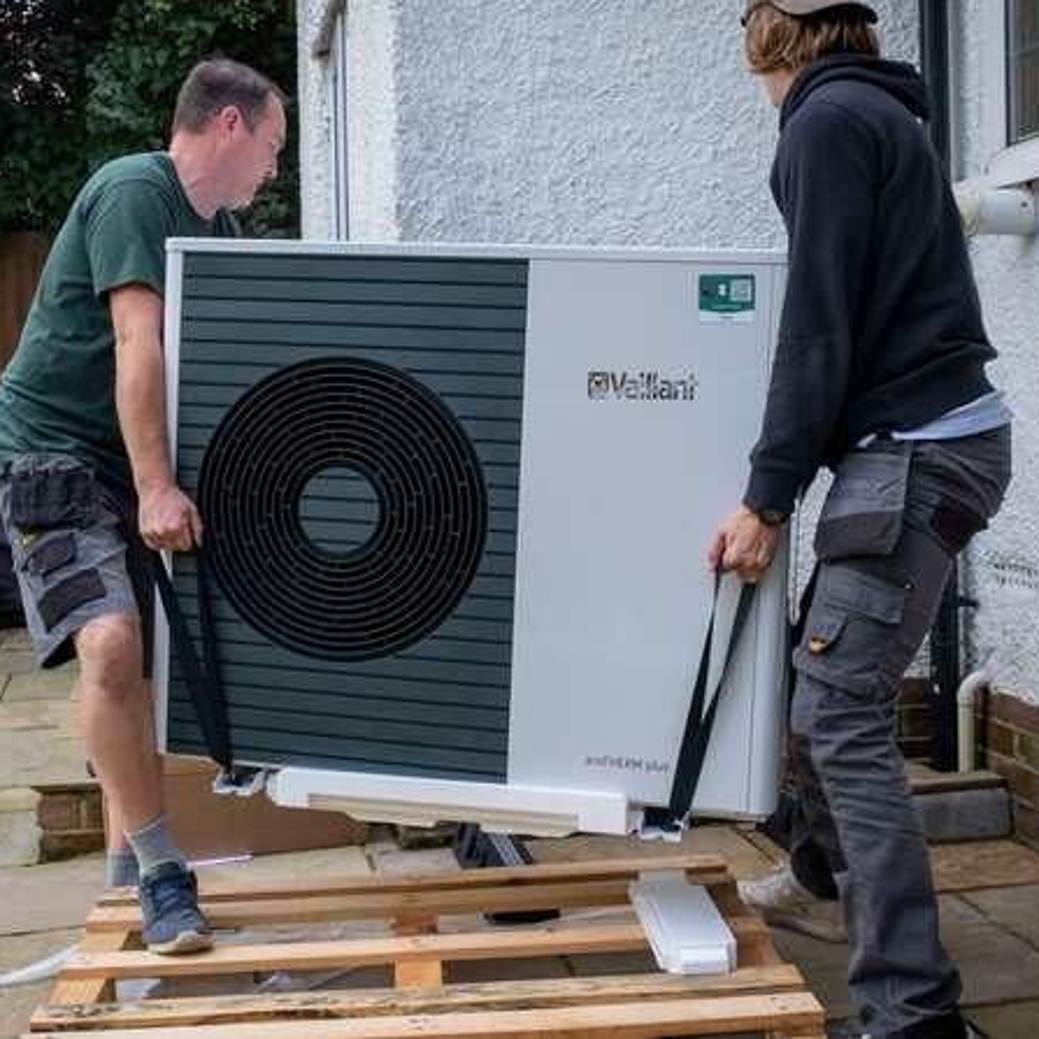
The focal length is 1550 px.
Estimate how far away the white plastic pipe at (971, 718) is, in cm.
387.7
